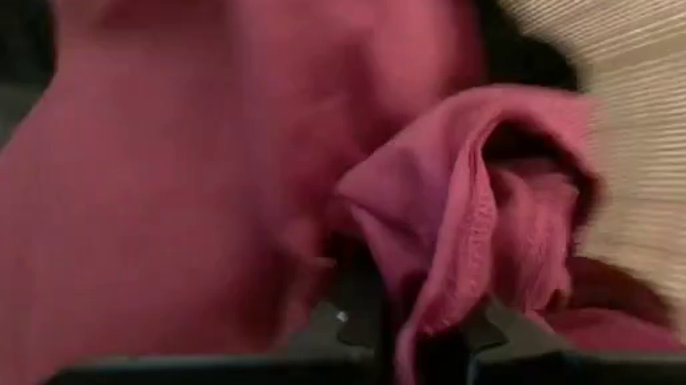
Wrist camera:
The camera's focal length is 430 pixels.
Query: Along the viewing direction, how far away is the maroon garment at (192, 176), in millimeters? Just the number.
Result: 113
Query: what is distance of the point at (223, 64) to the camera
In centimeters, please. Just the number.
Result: 11.6
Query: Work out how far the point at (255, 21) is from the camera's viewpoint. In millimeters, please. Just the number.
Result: 113
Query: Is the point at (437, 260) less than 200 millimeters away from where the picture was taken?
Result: yes
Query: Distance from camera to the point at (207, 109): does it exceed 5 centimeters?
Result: yes
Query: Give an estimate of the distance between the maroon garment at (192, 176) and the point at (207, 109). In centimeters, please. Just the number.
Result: 1.8
